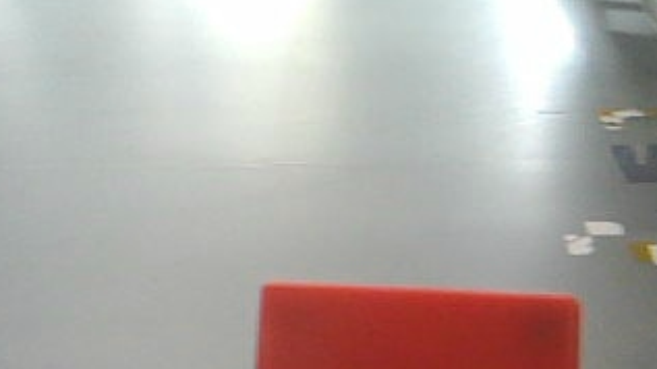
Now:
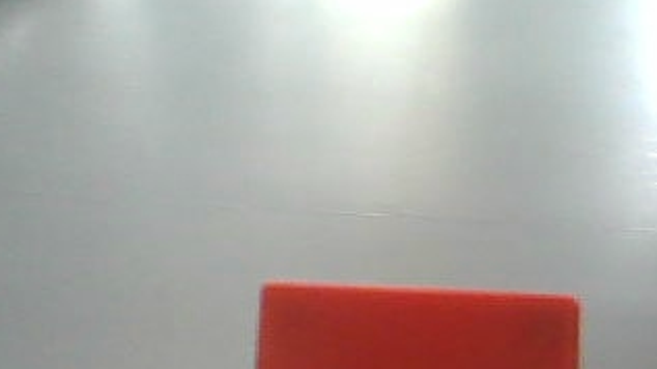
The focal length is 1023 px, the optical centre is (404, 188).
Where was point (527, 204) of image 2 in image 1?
[395, 150]
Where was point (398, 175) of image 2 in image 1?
[278, 133]
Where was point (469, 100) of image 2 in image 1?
[340, 67]
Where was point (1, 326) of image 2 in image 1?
out of view
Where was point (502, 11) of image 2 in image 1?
out of view
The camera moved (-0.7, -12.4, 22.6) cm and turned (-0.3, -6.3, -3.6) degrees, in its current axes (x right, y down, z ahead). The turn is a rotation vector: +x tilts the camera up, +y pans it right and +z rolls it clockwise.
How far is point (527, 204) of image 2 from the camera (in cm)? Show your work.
In image 1: (395, 150)
Lens distortion: small
Without the rotation = (395, 150) rotated by (0.3, 6.3, 3.6) degrees = (510, 147)
Disparity in y = 147 - 204 = -57 px
Pixels from centre = 147 - 188 = -41 px
Depth = (focal length * move down - pixels from centre * move ahead) / disparity = (1023 * (-12.4) - (-41) * 22.6) / (-57) = (-12685.2 - (-926.6)) / (-57) = -11758.6 / (-57) = 206.3 cm
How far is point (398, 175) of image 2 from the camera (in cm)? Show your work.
In image 1: (278, 133)
Lens distortion: small
Without the rotation = (278, 133) rotated by (0.3, 6.3, 3.6) degrees = (395, 124)
Disparity in y = 124 - 175 = -51 px
Pixels from centre = 124 - 188 = -64 px
Depth = (focal length * move down - pixels from centre * move ahead) / disparity = (1023 * (-12.4) - (-64) * 22.6) / (-51) = (-12685.2 - (-1446.4)) / (-51) = -11238.8 / (-51) = 220.4 cm
